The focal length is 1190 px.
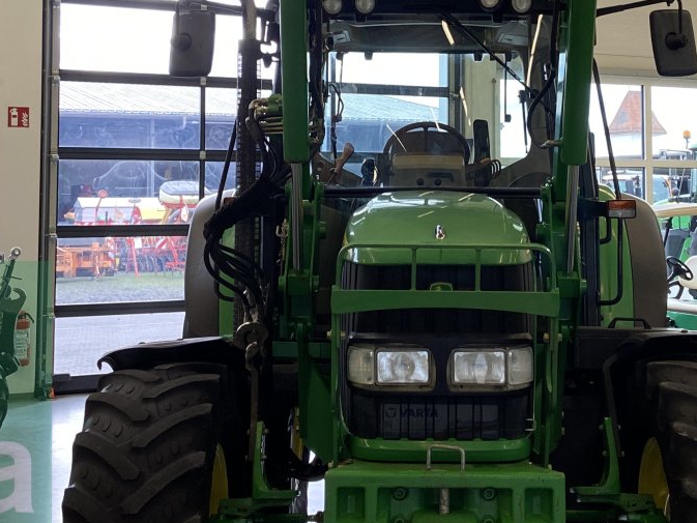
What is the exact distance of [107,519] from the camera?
306cm

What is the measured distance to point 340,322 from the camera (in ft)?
11.1

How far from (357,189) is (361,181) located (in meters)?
0.36

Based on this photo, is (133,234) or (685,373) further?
(133,234)

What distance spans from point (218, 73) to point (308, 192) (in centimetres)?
800

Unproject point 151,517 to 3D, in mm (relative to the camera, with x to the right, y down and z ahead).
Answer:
(-486, 629, 3080)

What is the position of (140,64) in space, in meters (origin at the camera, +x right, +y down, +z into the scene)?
(-1.97, -1.87, 11.22)

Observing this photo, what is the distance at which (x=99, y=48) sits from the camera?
11.0 m

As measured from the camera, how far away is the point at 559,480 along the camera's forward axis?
3.06 m

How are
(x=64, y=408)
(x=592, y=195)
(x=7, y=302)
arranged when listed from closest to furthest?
(x=592, y=195), (x=7, y=302), (x=64, y=408)

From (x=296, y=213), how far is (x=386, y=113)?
109cm

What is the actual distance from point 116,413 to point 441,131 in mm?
1849

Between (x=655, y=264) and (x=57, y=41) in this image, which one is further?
(x=57, y=41)

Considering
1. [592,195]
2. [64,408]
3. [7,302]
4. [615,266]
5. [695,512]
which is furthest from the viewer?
[64,408]

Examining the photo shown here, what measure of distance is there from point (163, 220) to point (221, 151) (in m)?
0.84

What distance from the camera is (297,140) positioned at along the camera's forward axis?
11.9 feet

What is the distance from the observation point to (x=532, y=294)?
129 inches

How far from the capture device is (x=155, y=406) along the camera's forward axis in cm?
328

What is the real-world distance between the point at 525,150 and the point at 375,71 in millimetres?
658

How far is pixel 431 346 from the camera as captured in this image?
3256 millimetres

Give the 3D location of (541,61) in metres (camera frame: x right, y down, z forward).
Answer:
(0.72, -0.75, 4.36)

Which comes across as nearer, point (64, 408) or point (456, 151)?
point (456, 151)

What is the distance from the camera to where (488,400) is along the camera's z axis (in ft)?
10.6
